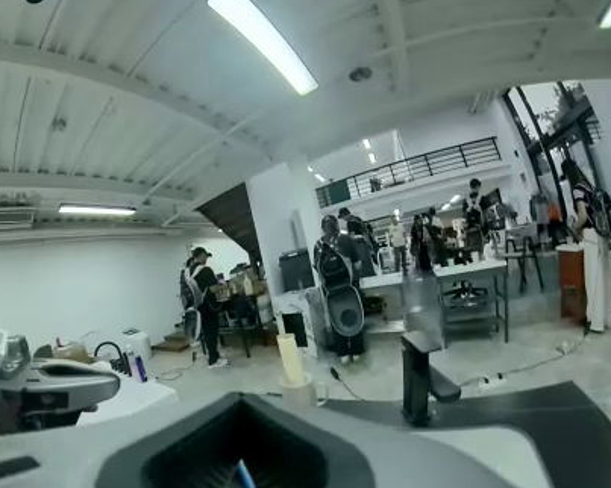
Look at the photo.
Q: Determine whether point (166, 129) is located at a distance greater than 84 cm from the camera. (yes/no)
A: Yes.
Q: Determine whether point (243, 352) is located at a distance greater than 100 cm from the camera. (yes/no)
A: Yes.
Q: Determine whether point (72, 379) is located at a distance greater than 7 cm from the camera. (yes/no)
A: Yes.
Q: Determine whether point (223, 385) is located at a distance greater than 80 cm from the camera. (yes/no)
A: Yes.
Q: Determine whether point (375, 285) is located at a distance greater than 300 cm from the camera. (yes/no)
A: No.
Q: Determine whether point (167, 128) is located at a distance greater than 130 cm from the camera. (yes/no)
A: Yes.
